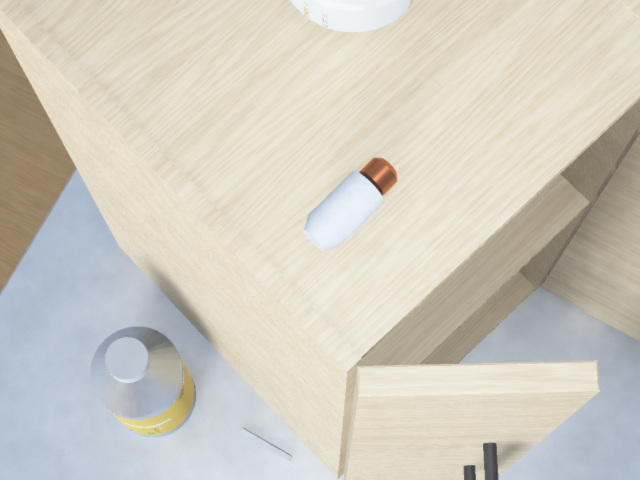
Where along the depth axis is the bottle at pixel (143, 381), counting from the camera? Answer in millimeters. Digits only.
988

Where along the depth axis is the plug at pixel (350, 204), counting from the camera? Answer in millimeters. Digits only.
637

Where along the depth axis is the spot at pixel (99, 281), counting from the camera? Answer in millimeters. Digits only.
1157

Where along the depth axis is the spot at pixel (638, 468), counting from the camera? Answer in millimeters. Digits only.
1115

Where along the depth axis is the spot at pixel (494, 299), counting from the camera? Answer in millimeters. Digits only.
1143

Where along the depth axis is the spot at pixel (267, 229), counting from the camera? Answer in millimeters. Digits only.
655

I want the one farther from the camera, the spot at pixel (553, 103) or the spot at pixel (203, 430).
spot at pixel (203, 430)

